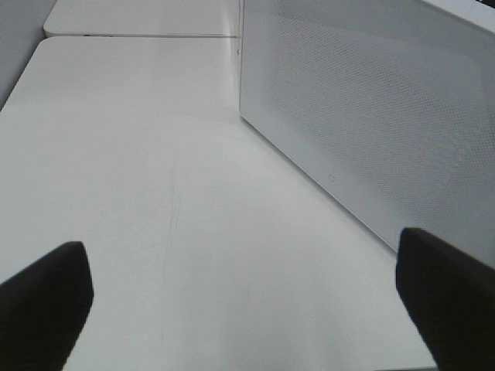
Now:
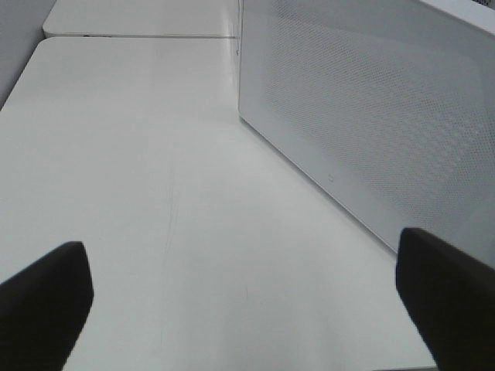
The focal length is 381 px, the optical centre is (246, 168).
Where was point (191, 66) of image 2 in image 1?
[192, 65]
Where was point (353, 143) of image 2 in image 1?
[354, 143]
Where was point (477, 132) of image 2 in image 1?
[479, 132]
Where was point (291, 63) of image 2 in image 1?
[292, 63]
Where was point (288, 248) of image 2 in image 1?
[289, 248]
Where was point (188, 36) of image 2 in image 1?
[188, 36]
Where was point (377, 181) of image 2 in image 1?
[378, 181]
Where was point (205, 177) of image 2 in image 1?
[205, 177]
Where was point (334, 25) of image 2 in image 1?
[335, 24]
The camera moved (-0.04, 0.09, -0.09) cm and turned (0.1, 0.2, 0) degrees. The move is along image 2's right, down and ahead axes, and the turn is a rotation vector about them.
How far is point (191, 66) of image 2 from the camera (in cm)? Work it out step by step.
Match in image 1: (192, 65)
Lens distortion: small
Corrected for the turn = (192, 65) rotated by (-0.1, -0.2, 0) degrees = (191, 66)
Parallax in x = 191 - 191 = 0 px, too small to triangulate
Depth by eye ≈ 65.3 cm
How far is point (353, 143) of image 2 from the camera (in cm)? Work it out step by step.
Match in image 1: (354, 143)
Lens distortion: small
Corrected for the turn = (354, 143) rotated by (-0.1, -0.2, 0) degrees = (353, 144)
Parallax in y = 144 - 143 = 1 px, too small to triangulate
Depth by eye ≈ 39.2 cm
